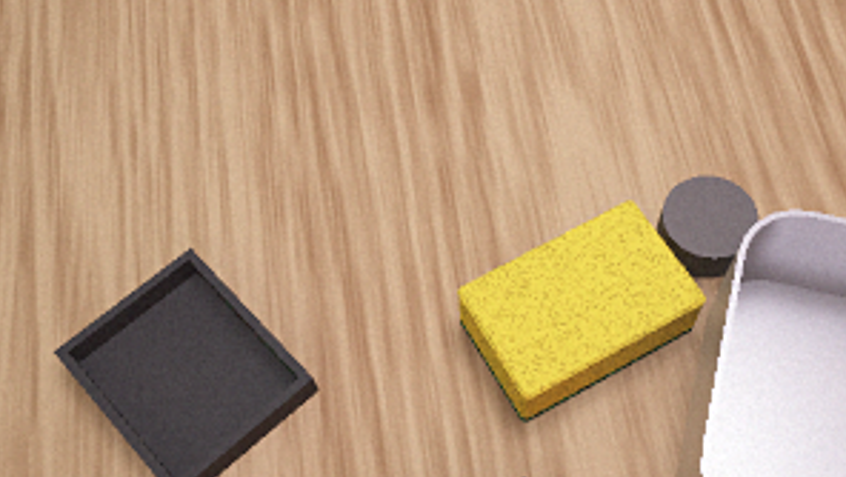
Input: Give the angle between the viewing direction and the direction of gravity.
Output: ~30°
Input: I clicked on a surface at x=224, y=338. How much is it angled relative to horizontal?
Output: ~0°
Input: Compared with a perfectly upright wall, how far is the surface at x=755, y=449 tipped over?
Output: ~90°
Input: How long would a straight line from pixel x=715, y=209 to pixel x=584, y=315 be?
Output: ~108 millimetres
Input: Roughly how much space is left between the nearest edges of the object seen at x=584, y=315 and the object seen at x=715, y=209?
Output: ~11 millimetres
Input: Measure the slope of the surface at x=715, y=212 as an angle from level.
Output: ~0°
